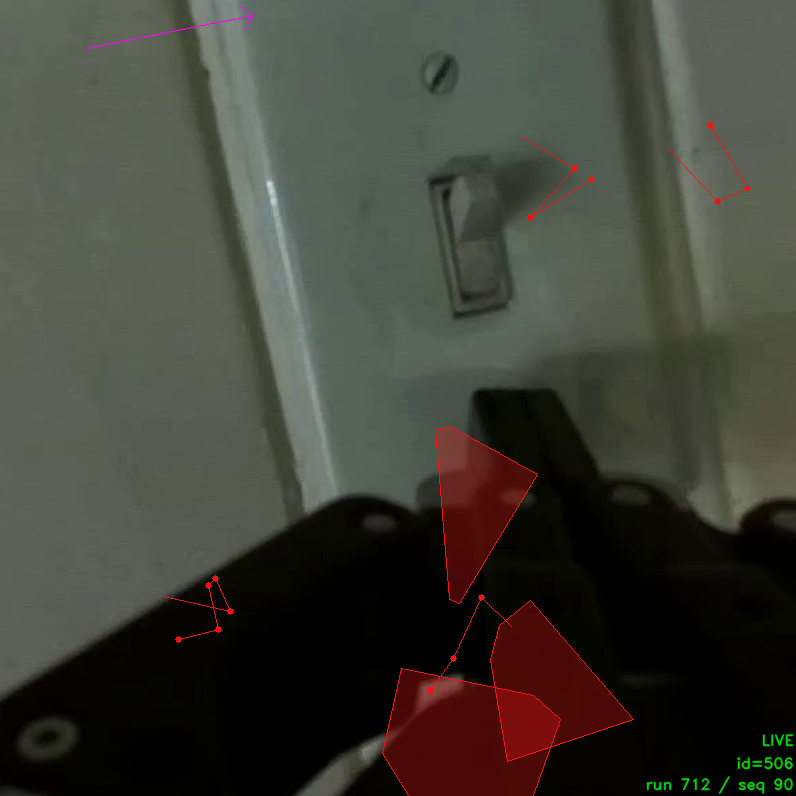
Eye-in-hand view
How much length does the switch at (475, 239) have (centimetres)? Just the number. 2.8
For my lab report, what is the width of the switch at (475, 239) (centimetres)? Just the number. 1.2
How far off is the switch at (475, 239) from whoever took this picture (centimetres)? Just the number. 17.4
